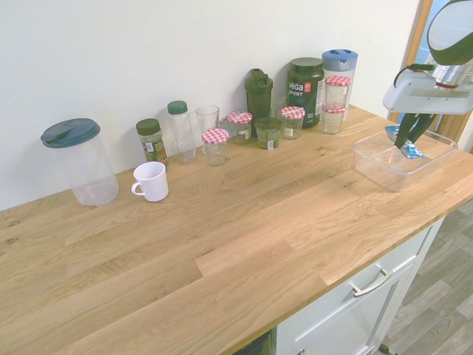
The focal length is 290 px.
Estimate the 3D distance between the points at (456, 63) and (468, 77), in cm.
13.3
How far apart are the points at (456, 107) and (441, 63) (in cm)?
20.8
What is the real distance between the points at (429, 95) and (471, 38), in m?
0.198
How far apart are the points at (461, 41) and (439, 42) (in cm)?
3.2
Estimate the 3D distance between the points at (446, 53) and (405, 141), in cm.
26.2
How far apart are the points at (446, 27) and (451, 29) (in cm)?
1.0
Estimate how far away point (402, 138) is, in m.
0.675
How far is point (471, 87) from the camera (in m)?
0.580
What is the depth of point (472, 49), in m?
0.419
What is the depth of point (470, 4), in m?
0.406
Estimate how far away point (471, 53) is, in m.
0.427
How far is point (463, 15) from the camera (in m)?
0.411
